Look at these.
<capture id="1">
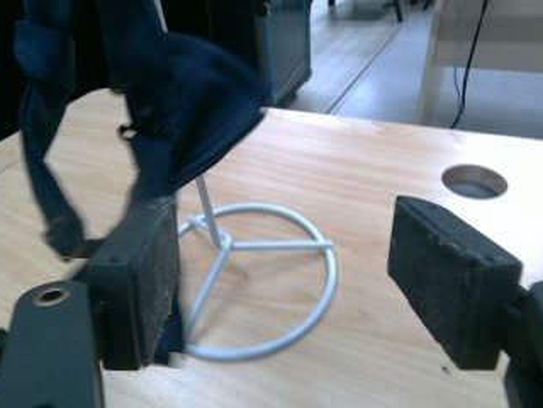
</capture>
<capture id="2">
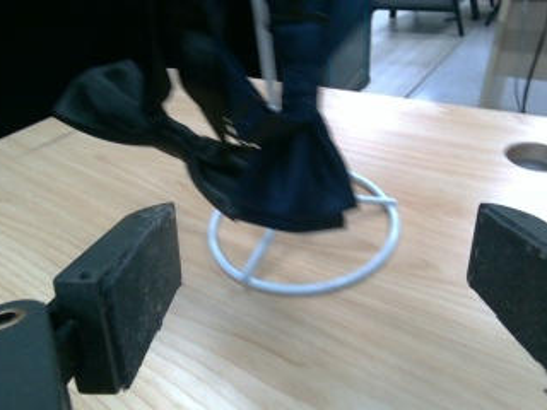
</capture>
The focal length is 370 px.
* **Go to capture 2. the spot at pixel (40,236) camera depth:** 0.30 metres
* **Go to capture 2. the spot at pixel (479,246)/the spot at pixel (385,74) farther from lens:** The spot at pixel (385,74)
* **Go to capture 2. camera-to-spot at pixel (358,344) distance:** 0.19 metres
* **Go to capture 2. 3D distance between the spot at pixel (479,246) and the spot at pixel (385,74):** 2.43 metres
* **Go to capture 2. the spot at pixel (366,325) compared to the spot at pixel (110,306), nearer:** The spot at pixel (110,306)
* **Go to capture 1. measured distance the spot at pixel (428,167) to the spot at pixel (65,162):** 0.38 metres
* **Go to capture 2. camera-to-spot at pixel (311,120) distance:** 0.14 metres
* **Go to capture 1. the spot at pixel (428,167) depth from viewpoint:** 0.34 metres
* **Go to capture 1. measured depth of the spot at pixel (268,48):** 1.50 metres
